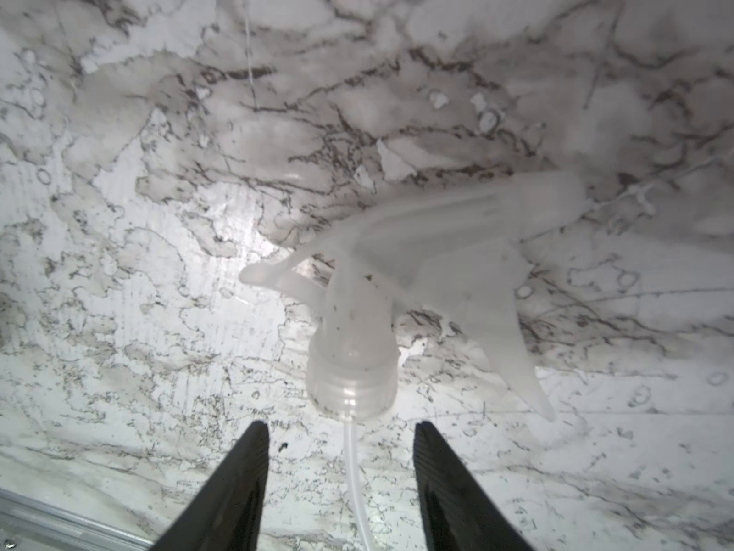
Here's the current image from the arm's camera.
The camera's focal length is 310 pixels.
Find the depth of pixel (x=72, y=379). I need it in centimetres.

~14.2 cm

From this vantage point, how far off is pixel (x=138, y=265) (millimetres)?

~109 mm

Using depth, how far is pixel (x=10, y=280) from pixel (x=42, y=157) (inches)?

~2.4 in

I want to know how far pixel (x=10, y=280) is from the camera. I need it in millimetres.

~116 mm

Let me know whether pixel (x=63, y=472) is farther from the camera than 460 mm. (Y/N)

N

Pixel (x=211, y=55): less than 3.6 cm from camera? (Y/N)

N

